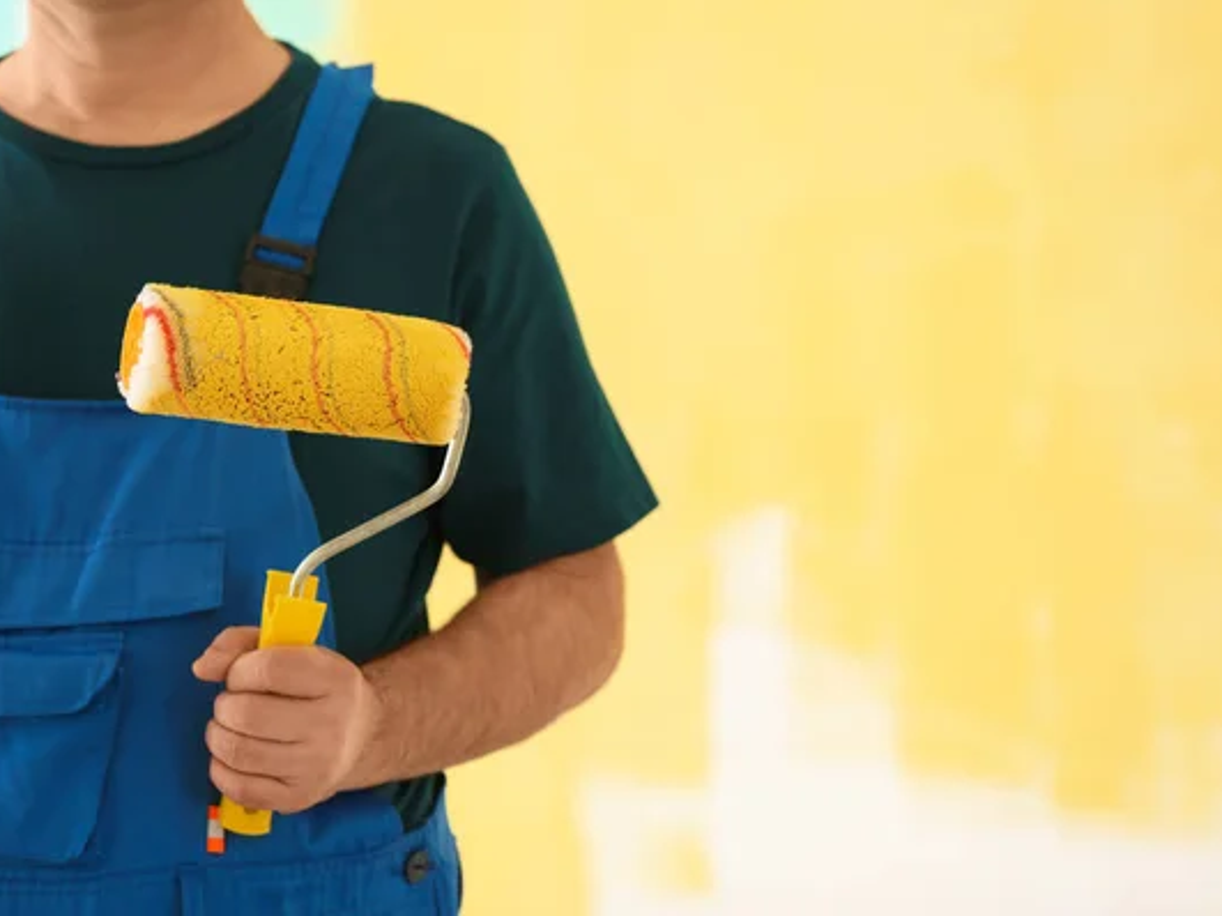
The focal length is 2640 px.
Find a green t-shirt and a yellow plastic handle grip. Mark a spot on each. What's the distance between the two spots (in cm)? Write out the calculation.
Green t-shirt: at (378, 252), depth ≈ 150.6 cm
Yellow plastic handle grip: at (277, 634), depth ≈ 134.9 cm
Gap in the image plane ≈ 21.1 cm
Depth gap = 150.6 − 134.9 = 15.7 cm
Straight-line distance = √(gap in the image plane² + depth gap²) = √(21.1² + 15.7²) = 26.3 cm
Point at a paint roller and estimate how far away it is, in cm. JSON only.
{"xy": [307, 399], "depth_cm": 127.2}
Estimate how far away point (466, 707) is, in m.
1.491
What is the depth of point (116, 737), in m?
1.431
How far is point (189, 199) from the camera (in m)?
1.509
